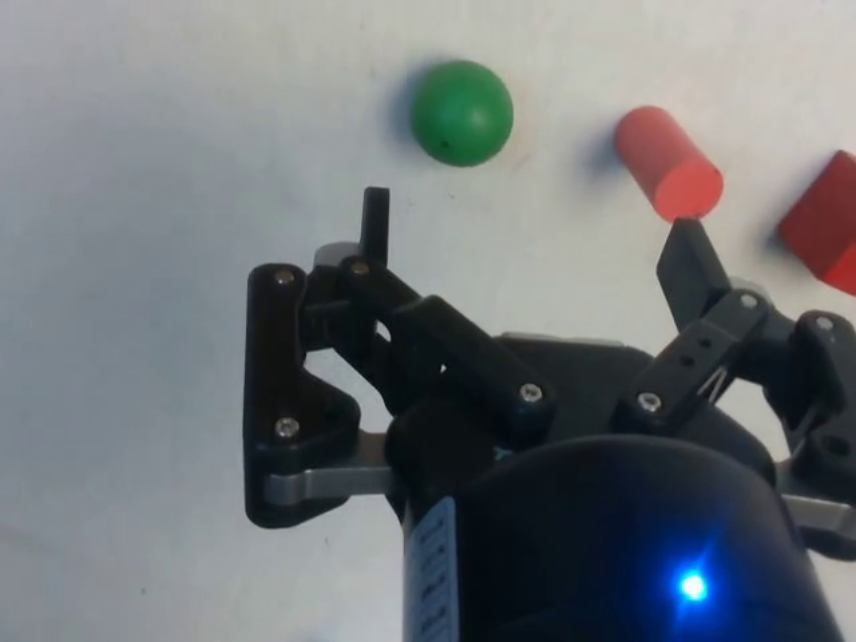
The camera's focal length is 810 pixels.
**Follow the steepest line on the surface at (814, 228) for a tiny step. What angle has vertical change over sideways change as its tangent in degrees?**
87

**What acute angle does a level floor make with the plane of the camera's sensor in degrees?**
36

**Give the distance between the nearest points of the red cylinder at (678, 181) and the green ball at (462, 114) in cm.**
6

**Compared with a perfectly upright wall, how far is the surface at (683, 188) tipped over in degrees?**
83

